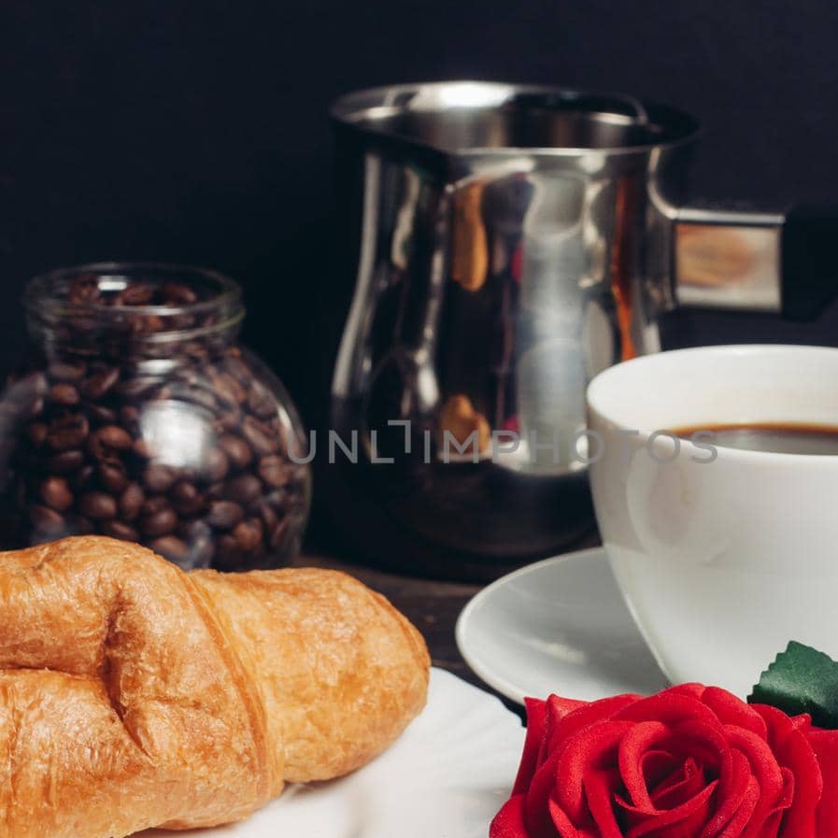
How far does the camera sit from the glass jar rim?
68.5 cm.
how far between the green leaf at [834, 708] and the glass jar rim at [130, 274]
26.3 cm.
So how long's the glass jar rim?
5.8 cm.
